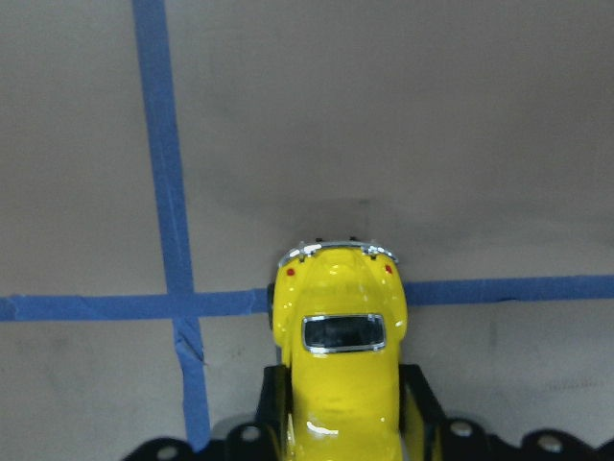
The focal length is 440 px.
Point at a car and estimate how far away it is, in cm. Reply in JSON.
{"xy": [338, 303], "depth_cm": 14.3}
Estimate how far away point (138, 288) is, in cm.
16.7
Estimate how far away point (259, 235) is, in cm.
16.3
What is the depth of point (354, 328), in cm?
14.1
